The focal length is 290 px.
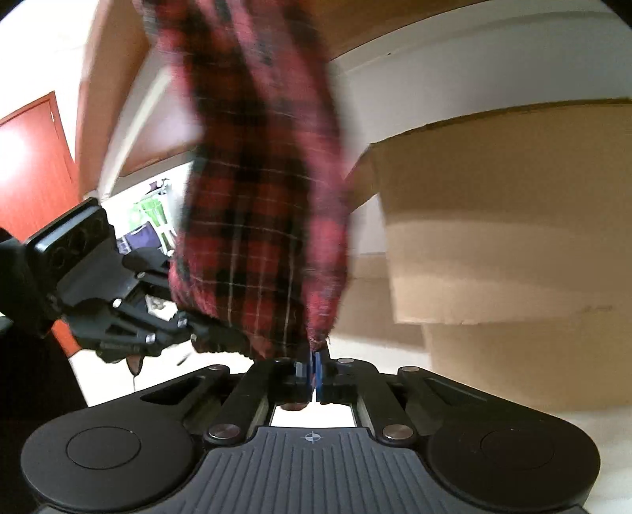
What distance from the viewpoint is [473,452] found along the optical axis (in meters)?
0.04

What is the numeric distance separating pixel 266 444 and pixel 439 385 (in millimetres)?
52

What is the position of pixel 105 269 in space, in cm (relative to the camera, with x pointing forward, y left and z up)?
(22.0, 18.4, 0.4)

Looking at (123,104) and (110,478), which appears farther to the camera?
(123,104)

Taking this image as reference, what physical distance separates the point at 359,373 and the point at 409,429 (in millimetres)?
35

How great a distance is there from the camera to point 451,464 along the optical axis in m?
0.04

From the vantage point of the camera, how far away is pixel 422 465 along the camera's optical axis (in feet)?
0.14

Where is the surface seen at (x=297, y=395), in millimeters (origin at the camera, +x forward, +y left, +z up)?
(95, 4, -41)

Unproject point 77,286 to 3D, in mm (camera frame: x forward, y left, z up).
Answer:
(198, 202, -10)

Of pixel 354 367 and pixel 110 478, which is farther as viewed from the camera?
pixel 354 367

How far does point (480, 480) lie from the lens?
0.119 ft

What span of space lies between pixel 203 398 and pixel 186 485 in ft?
0.10

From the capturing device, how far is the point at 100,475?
34 millimetres

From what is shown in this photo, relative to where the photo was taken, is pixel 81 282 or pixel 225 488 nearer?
pixel 225 488

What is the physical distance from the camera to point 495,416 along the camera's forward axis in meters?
0.05

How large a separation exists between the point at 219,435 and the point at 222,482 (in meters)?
0.01

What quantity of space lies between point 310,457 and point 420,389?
39 mm

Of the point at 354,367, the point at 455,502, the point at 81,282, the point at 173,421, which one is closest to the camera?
the point at 455,502

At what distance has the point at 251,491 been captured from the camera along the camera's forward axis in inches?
1.52

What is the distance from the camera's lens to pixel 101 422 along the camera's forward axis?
4.8 cm

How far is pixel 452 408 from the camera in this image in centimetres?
6.0

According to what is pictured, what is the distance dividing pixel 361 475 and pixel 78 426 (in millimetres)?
60

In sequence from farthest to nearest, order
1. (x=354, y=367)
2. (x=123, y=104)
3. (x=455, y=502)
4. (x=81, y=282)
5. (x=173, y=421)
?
(x=123, y=104)
(x=81, y=282)
(x=354, y=367)
(x=173, y=421)
(x=455, y=502)
